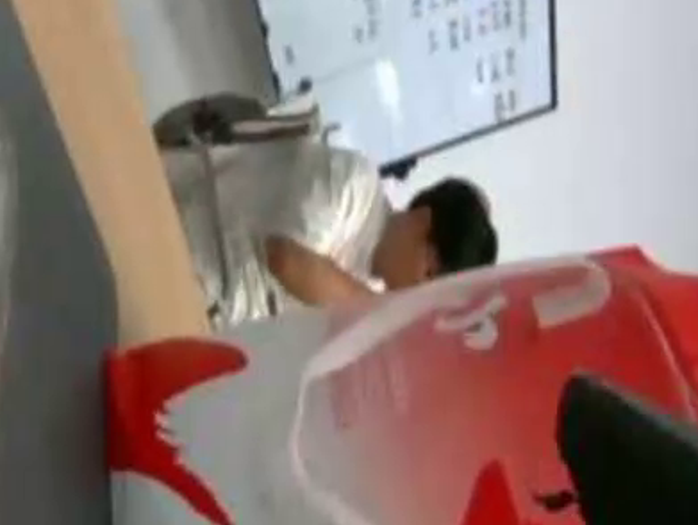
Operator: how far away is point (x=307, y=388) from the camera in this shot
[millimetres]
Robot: 360
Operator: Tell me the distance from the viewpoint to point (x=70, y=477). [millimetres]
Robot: 383
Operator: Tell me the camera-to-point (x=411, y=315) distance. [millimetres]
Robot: 373
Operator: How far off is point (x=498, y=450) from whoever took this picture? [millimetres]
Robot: 329
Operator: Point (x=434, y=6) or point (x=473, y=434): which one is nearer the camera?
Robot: point (x=473, y=434)
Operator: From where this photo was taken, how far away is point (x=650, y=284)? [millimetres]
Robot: 342
